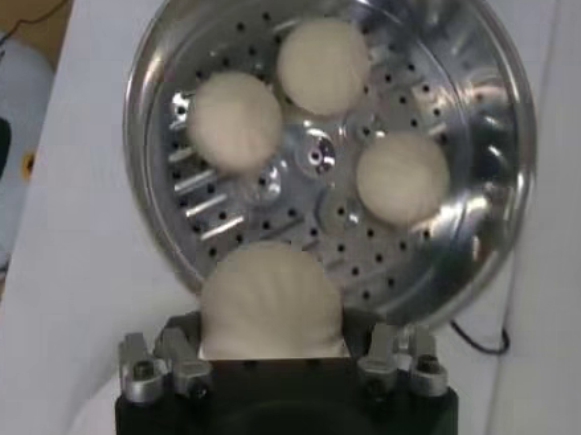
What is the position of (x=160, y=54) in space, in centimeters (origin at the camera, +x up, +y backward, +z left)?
(11.7, -31.1, 9.4)

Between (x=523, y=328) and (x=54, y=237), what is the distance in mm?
580

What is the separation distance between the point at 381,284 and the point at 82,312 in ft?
1.079

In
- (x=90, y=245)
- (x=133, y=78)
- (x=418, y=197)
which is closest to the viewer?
(x=133, y=78)

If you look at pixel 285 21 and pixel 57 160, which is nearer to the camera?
pixel 285 21

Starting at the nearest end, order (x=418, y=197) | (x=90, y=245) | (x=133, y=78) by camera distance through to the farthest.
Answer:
(x=133, y=78), (x=418, y=197), (x=90, y=245)

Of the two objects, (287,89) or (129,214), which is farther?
(129,214)

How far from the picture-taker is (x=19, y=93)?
94.8cm

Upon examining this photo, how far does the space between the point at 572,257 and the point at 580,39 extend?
286 millimetres

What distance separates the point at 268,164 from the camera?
1.216 ft

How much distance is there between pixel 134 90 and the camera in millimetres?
288

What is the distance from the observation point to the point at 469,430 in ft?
1.800

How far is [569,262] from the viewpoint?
1.901 feet

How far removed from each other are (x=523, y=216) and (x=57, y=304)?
46.3 cm

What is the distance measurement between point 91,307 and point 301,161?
293 mm

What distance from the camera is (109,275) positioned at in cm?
48.1

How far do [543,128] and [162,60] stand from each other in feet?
1.653

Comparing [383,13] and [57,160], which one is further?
[57,160]

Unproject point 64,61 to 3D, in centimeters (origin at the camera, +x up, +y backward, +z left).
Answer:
(18.1, -49.1, 26.3)

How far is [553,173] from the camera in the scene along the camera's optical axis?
1.913 ft

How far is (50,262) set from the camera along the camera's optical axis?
470mm

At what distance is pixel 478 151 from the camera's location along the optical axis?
361 mm

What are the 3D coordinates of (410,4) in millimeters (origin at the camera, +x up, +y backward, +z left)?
(175, -367, -98)
